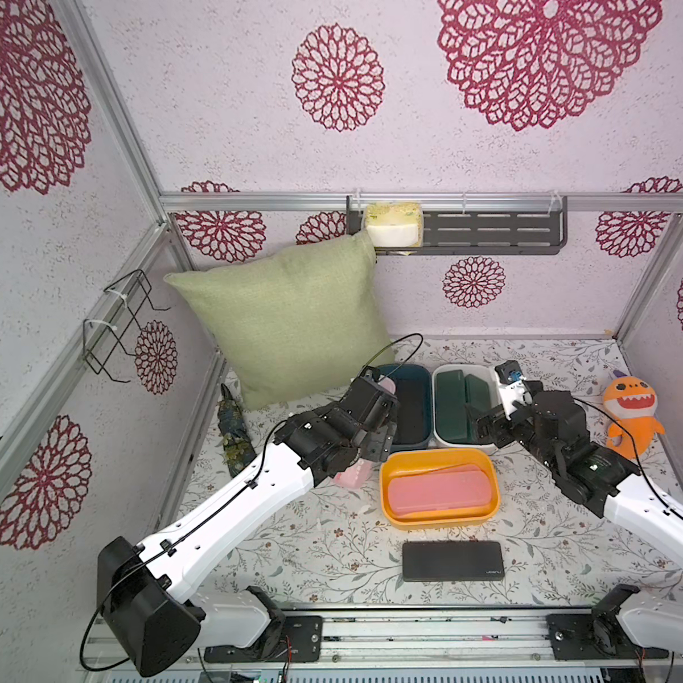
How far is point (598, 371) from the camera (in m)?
1.159
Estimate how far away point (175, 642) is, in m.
0.432
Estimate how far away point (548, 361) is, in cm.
119.5
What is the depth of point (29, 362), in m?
0.638
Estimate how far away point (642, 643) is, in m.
0.622
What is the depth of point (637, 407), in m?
0.988
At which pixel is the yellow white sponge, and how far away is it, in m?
(389, 223), 0.917 m
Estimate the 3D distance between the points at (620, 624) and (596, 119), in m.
0.911
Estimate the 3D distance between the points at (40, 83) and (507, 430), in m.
0.914
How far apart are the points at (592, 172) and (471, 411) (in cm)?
62.6
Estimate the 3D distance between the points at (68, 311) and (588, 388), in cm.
114.8
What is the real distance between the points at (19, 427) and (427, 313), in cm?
91.8
